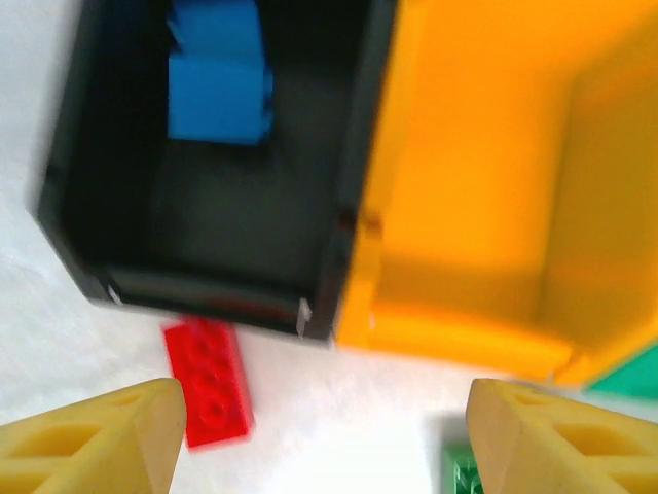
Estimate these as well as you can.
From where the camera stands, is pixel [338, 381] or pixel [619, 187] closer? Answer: The closer one is pixel [619, 187].
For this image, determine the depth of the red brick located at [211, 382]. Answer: That's 0.203 meters.
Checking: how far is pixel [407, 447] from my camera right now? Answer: Roughly 0.224 meters from the viewpoint.
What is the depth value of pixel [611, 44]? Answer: I'd estimate 0.192 meters.
